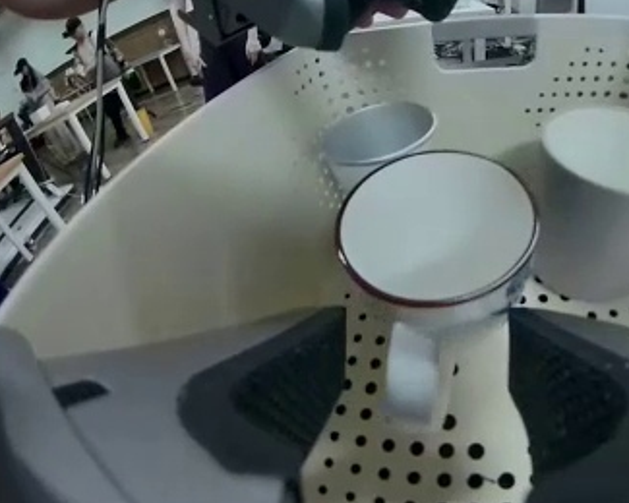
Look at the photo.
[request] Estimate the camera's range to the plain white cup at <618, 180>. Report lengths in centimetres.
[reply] Around 7.3 centimetres.
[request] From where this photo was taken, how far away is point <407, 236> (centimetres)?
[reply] Somewhere near 10.2 centimetres.
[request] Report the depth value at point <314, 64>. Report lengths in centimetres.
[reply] That's 16.6 centimetres.
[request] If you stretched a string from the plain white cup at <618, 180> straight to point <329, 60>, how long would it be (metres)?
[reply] Just about 0.184 metres.
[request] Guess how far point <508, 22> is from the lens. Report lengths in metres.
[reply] Roughly 0.115 metres.
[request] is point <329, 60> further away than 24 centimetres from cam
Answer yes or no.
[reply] no
